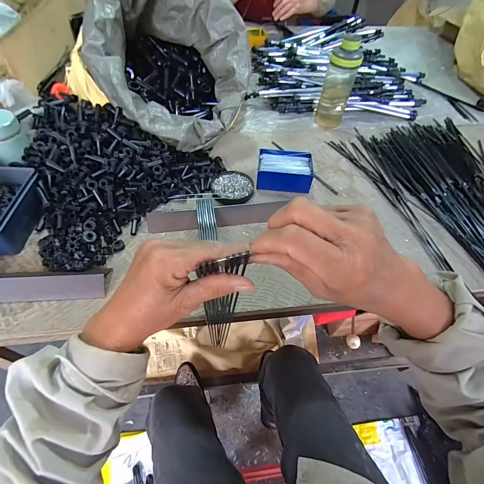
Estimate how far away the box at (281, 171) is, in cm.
57.6
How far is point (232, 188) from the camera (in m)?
0.55
